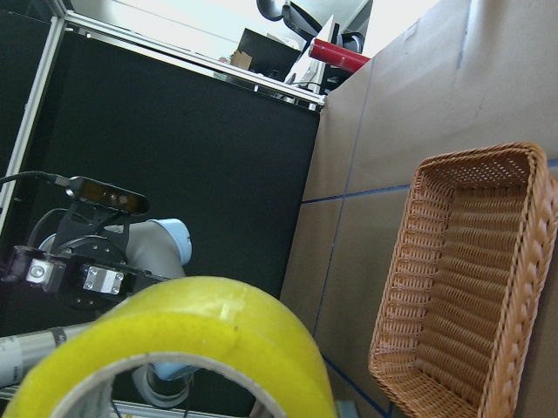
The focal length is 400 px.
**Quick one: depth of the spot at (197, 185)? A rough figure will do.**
1390 mm

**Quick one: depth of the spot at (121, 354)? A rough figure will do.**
101 mm

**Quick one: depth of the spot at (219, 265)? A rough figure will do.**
1395 mm

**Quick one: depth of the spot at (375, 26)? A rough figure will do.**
1451 mm

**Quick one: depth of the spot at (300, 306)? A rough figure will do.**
1185 mm

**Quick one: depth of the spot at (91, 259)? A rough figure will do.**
417 mm

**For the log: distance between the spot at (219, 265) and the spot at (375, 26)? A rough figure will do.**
1018 mm

